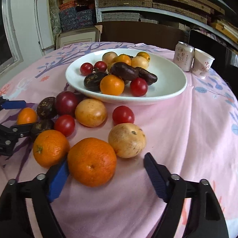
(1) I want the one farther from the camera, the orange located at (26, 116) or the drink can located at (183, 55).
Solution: drink can
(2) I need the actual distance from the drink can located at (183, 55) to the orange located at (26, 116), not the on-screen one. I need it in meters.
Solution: 0.405
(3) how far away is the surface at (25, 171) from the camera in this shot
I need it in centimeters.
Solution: 10.1
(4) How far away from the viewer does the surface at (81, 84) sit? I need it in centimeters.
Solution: 19.9
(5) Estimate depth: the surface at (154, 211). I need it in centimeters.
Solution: 8.1
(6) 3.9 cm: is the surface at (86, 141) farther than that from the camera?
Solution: Yes
